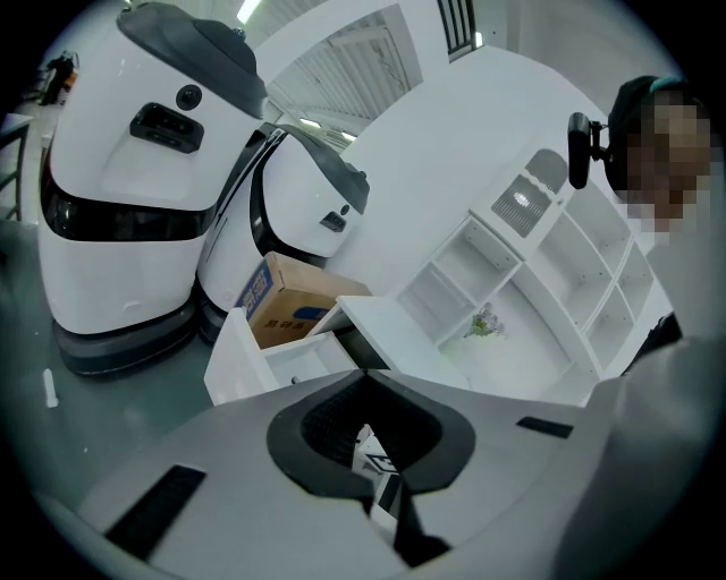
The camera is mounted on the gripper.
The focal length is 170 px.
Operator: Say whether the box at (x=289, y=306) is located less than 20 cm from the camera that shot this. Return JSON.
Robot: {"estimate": false}
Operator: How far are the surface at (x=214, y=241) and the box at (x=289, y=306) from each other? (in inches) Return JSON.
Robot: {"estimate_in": 20}
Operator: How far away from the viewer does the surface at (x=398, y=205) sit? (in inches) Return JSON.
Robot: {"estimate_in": 39}
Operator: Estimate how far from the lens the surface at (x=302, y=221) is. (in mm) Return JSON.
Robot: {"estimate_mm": 617}
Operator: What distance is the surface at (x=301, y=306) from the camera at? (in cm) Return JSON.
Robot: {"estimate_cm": 51}
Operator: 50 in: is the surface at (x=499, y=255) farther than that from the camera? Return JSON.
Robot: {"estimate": false}
